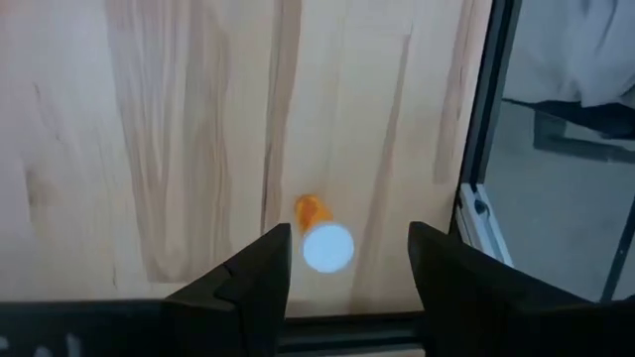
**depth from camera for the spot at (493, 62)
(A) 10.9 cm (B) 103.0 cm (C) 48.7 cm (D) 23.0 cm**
(D) 23.0 cm

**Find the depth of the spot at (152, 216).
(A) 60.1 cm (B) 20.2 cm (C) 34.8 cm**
(B) 20.2 cm

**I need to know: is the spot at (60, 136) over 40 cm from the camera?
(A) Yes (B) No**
(B) No

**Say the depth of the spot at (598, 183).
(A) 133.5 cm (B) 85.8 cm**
(B) 85.8 cm

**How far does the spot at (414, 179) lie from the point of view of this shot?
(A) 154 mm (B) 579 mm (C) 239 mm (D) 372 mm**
(C) 239 mm

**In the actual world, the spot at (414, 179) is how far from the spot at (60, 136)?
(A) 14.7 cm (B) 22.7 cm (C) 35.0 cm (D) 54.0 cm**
(B) 22.7 cm

